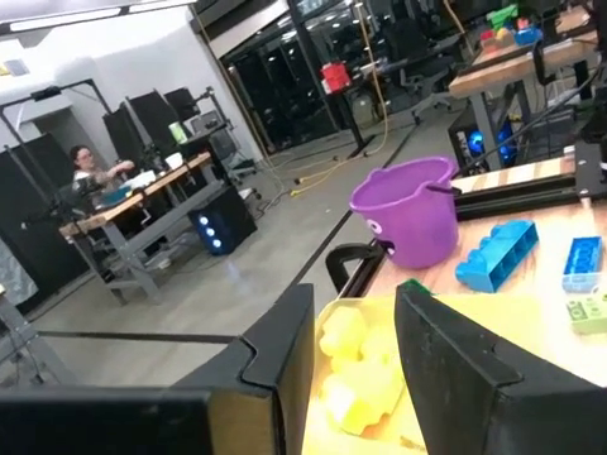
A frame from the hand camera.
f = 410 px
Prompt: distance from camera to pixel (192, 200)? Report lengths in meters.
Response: about 3.86m

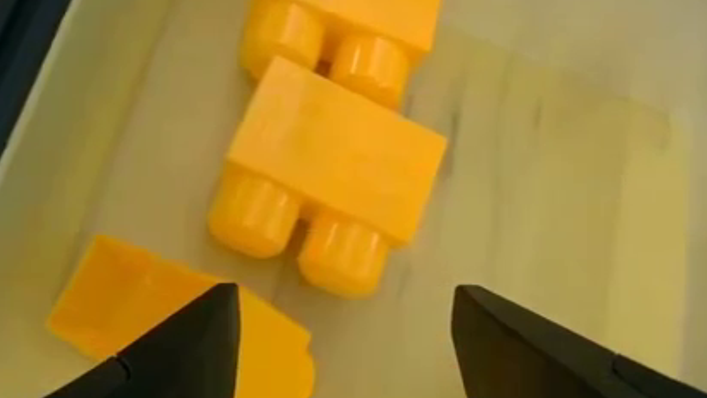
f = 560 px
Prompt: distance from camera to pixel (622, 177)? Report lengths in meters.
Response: about 0.25m

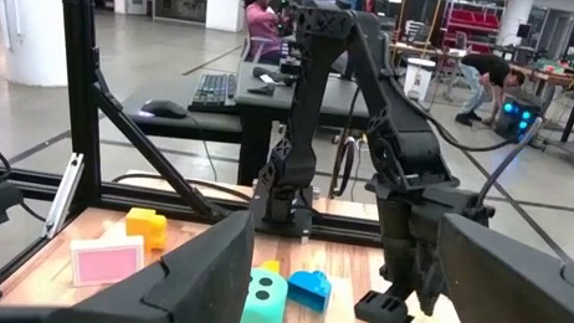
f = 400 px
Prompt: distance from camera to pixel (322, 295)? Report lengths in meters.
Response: about 0.58m

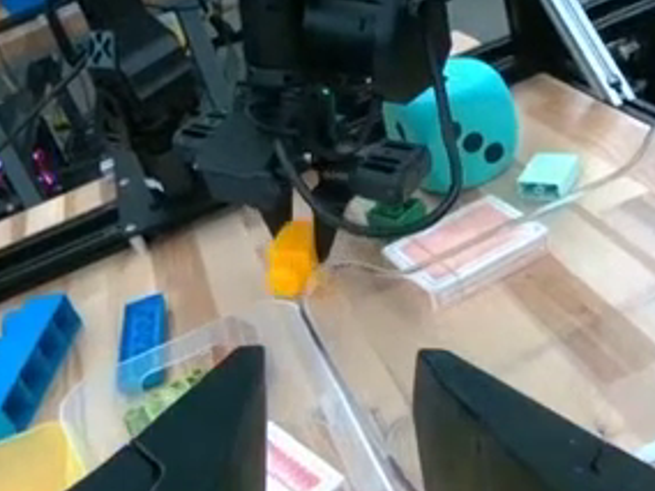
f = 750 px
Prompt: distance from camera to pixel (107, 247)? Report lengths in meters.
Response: about 0.69m

